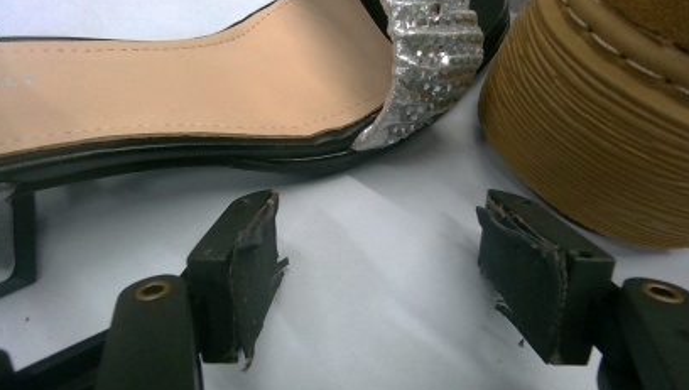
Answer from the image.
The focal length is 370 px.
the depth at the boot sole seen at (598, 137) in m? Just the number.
0.085

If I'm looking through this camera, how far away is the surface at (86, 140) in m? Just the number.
0.083

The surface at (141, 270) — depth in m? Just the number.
0.107

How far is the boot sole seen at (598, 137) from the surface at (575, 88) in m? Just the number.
0.013

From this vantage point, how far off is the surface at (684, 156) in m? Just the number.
0.077

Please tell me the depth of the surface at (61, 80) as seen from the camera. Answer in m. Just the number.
0.090

